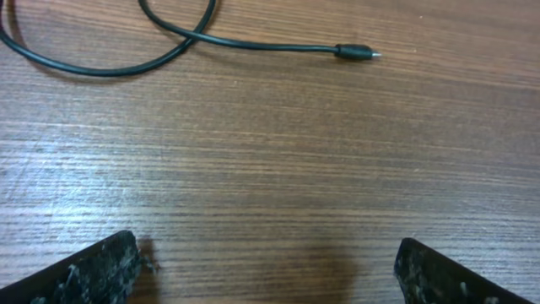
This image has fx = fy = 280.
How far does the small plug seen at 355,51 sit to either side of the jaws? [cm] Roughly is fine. Right: 5 cm.
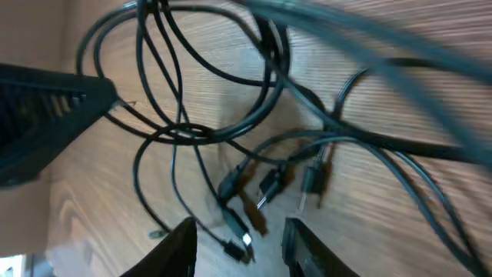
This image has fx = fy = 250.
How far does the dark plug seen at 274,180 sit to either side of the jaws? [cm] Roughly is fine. Right: 2 cm.
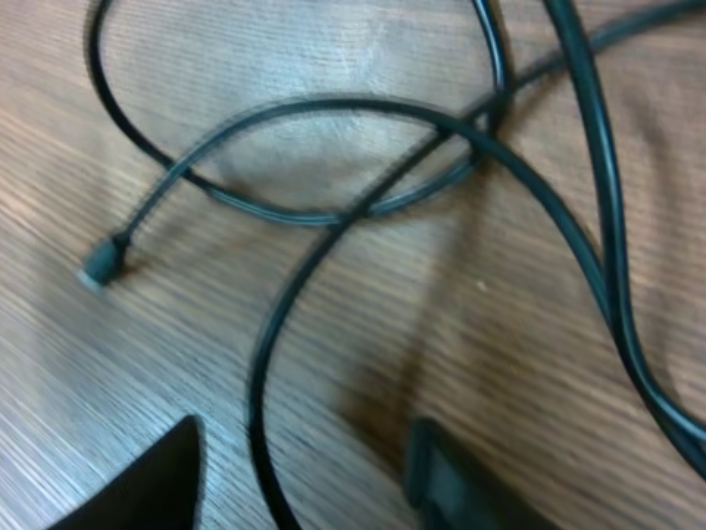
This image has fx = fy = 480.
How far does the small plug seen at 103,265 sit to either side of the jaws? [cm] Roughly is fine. Left: 7 cm.
